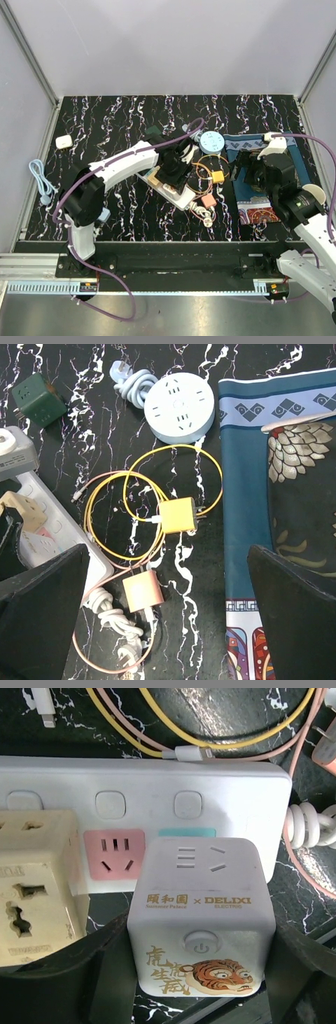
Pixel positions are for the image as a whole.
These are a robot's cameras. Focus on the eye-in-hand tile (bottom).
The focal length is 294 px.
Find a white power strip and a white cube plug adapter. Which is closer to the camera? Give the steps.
White power strip: pixel (214, 786), depth: about 16.1 cm
White cube plug adapter: pixel (200, 914), depth: about 10.5 cm
Comparison: 10.5 < 16.1
Answer: white cube plug adapter
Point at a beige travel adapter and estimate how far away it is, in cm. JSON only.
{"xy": [16, 886], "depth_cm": 12.1}
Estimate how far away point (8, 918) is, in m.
0.128
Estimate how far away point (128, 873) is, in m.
0.181
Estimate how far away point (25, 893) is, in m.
0.126
